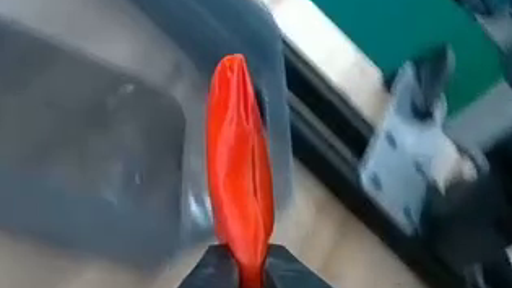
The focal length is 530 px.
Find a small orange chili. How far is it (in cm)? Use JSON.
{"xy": [236, 139], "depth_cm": 10.4}
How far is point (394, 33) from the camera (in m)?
1.178
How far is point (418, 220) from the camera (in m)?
0.358
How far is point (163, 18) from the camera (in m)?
0.343
